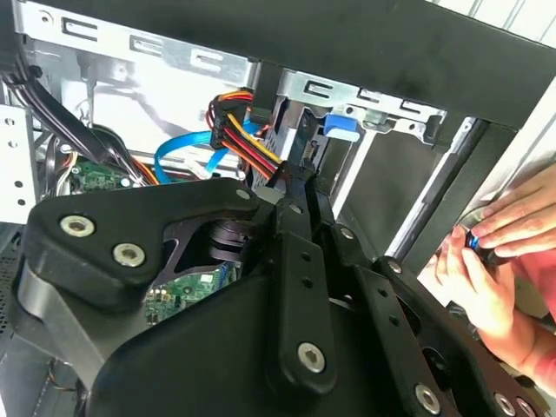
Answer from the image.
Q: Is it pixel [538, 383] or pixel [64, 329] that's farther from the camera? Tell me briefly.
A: Pixel [538, 383], it's more distant.
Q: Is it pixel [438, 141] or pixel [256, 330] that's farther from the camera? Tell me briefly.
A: Pixel [438, 141], it's more distant.
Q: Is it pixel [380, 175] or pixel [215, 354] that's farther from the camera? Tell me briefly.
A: Pixel [380, 175], it's more distant.
